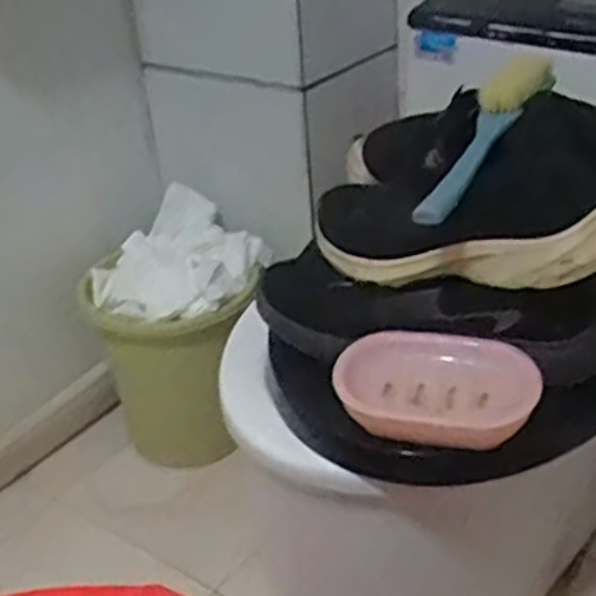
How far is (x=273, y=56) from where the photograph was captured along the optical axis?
3.581 ft

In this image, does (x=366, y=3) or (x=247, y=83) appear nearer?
(x=247, y=83)

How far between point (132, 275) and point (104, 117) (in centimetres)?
22.7

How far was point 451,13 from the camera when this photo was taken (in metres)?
0.936

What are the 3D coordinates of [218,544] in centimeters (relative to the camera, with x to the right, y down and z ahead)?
(-10.3, 31.9, 110.0)

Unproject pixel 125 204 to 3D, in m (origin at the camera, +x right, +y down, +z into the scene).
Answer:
(-0.252, -0.137, 1.250)

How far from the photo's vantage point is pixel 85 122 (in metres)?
1.177

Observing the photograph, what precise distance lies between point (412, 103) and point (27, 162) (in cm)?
51.5

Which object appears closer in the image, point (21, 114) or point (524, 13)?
point (524, 13)

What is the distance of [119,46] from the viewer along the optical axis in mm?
1194

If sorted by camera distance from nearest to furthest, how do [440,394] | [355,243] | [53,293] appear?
[440,394], [355,243], [53,293]

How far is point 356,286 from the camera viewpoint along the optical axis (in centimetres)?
70.0

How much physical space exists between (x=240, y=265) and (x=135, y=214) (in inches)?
7.99

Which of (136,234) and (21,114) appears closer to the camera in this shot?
(21,114)

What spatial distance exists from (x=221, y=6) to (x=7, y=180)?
1.158 ft

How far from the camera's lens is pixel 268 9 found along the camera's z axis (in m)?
1.059

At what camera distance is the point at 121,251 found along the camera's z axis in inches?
46.80

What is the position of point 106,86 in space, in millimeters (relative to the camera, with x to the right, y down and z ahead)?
(-265, -293, 1186)

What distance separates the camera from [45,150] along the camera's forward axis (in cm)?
112.8

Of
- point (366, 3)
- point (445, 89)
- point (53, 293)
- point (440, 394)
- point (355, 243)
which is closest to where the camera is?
point (440, 394)

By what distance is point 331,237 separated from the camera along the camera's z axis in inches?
29.15

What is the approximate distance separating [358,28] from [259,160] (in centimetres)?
31.9

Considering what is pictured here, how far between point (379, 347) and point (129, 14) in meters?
0.734
